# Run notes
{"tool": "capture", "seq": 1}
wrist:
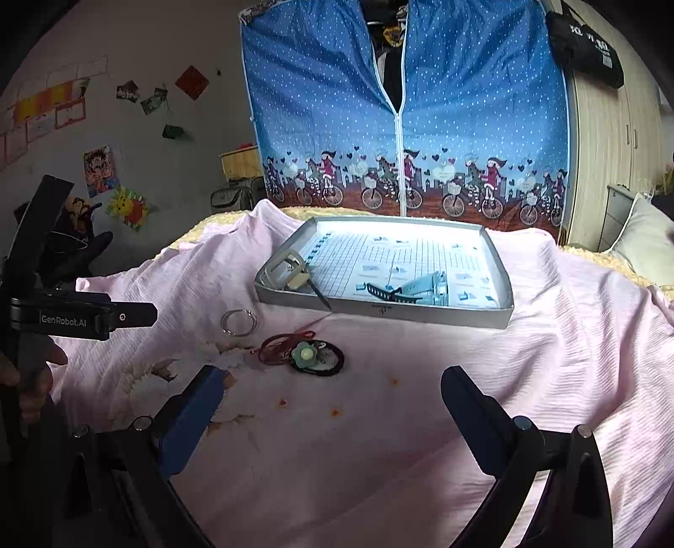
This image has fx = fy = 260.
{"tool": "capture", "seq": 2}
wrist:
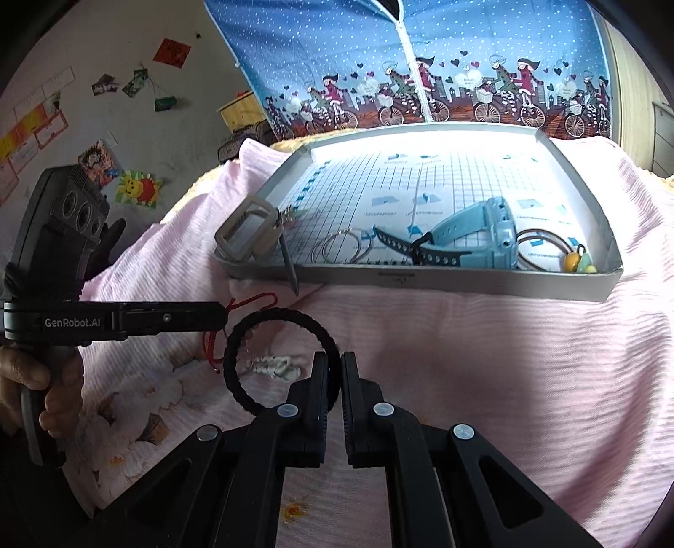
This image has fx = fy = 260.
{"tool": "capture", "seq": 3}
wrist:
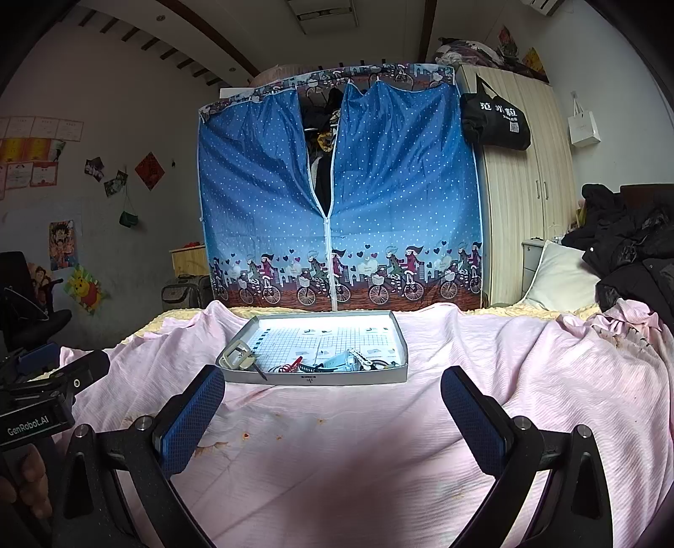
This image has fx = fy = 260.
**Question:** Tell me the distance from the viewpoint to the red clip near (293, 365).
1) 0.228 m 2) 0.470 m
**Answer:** 2) 0.470 m

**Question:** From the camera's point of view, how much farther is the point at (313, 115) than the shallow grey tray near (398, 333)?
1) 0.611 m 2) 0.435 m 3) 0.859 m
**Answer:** 1) 0.611 m

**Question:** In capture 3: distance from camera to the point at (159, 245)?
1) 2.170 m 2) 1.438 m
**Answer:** 1) 2.170 m

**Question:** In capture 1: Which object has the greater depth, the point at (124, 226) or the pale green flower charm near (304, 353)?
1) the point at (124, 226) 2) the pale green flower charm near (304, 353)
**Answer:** 1) the point at (124, 226)

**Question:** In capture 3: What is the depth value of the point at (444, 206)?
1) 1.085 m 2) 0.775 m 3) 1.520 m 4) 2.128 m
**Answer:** 1) 1.085 m

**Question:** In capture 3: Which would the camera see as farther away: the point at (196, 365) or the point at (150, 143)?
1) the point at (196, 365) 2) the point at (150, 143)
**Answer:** 2) the point at (150, 143)

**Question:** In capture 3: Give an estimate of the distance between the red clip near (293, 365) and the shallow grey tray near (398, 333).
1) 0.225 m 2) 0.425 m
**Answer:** 1) 0.225 m

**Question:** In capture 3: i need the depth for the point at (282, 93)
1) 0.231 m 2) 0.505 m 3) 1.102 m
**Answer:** 3) 1.102 m

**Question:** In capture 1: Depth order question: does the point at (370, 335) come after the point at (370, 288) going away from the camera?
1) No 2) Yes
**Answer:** 1) No

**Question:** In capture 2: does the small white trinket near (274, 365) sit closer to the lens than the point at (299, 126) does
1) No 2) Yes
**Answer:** 2) Yes

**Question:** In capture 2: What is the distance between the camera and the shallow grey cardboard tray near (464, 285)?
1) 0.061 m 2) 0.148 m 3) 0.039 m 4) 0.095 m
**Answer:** 2) 0.148 m

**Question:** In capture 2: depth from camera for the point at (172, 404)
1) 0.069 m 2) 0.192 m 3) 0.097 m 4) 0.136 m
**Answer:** 4) 0.136 m

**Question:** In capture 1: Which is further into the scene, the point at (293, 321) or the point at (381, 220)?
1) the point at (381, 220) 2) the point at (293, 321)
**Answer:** 1) the point at (381, 220)

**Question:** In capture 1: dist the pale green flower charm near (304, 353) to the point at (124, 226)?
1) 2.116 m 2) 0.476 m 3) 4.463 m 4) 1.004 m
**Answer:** 1) 2.116 m

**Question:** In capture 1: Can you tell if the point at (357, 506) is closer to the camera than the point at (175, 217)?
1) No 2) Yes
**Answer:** 2) Yes

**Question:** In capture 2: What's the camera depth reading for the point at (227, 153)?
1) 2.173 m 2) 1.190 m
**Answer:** 2) 1.190 m

